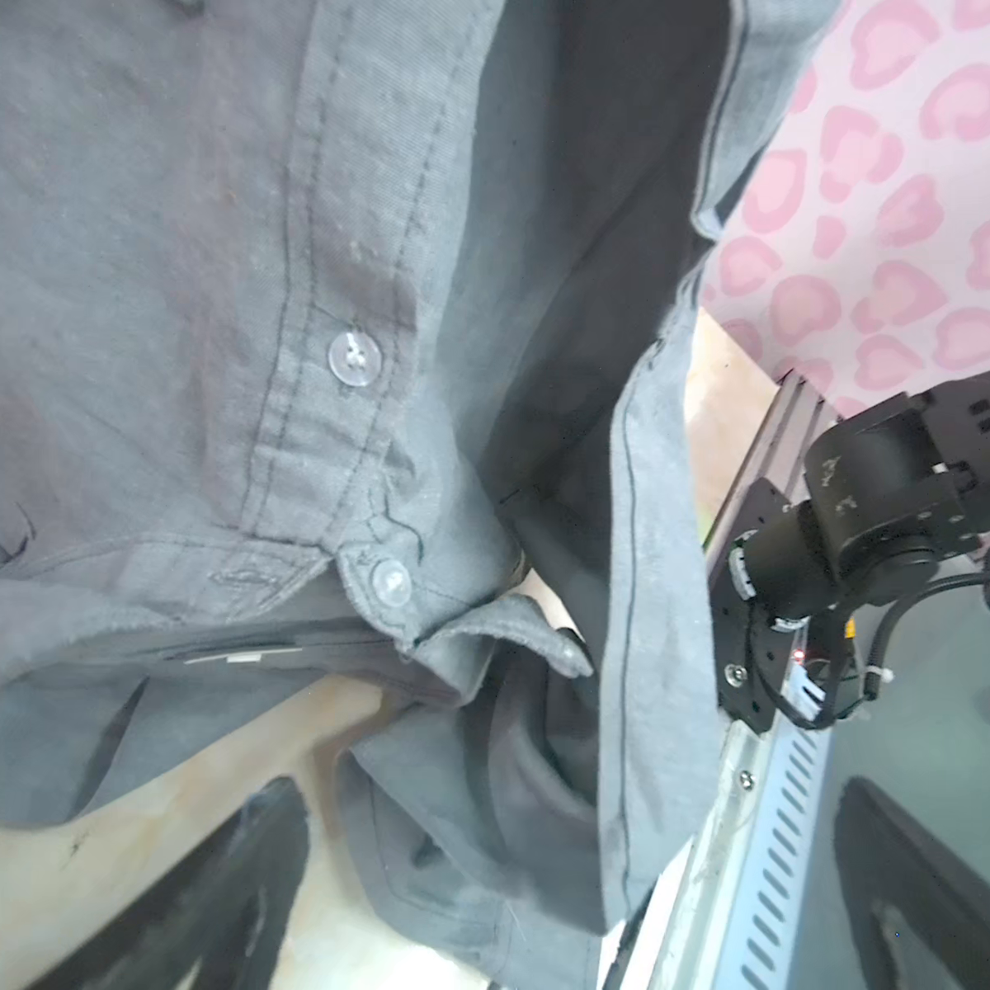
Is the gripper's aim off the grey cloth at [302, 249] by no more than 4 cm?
no

